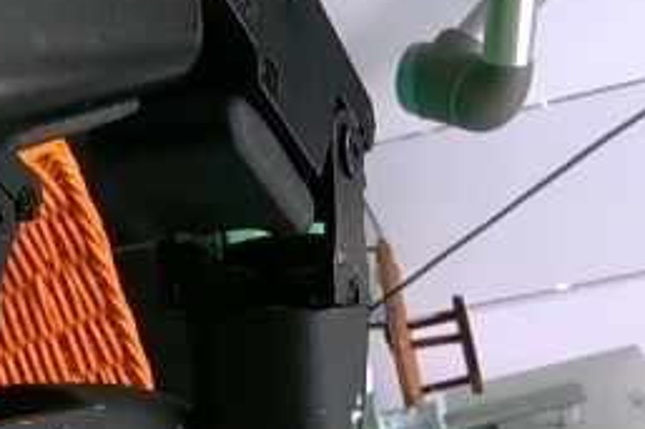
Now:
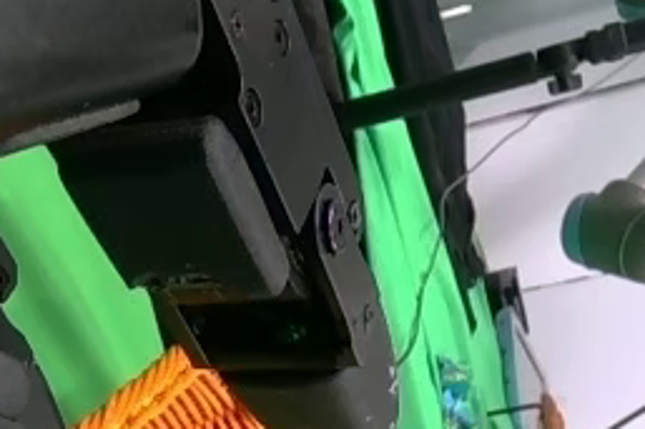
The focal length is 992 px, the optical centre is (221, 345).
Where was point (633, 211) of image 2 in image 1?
[464, 60]
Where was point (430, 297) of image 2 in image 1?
hidden
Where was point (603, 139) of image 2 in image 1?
out of view
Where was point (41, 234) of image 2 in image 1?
out of view
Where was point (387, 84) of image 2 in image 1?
out of view
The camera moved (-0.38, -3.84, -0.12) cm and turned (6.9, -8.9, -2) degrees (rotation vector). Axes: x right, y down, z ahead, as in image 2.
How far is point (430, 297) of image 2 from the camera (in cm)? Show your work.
Same point in image 1: hidden, so can't triangulate
Depth ≈ 96.7 cm
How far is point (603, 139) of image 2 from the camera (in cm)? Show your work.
Same point in image 1: out of view, so can't triangulate
Depth ≈ 180.9 cm
